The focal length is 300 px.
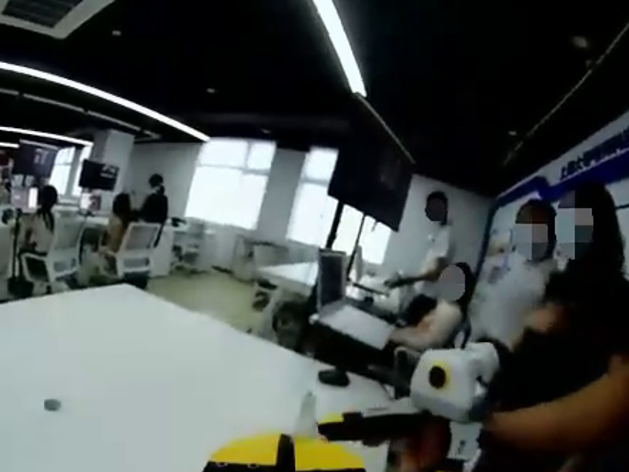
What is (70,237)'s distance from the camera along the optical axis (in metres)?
1.973

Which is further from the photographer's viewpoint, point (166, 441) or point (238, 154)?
point (238, 154)

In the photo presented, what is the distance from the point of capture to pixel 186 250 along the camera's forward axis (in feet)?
13.610

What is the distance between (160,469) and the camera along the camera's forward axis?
310mm

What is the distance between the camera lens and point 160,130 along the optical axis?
5012 millimetres

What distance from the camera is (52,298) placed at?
73.3 centimetres

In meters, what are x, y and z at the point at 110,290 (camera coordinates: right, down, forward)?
(-0.812, 0.186, 0.994)

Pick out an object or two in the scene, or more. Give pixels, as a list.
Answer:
- white table (30,448)

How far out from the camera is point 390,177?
115.9 cm

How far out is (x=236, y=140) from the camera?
16.426ft

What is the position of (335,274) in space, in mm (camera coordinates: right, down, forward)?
(81, 144, 1131)

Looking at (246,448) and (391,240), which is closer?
(246,448)

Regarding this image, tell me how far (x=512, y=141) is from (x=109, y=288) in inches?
154.01

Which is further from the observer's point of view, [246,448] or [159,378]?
[159,378]

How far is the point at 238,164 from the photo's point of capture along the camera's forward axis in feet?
16.221

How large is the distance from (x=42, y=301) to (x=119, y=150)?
5.318 m

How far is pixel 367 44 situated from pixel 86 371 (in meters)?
2.784

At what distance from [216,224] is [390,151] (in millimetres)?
4101
